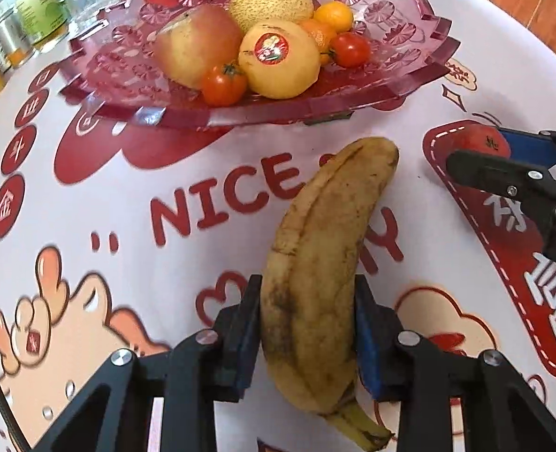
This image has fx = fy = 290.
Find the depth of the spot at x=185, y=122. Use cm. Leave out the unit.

9.5

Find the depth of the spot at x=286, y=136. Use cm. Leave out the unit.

17.9

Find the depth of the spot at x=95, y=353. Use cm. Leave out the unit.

12.5

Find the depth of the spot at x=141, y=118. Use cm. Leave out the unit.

9.7

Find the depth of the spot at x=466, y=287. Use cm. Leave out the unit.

13.5

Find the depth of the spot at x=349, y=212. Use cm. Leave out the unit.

11.8

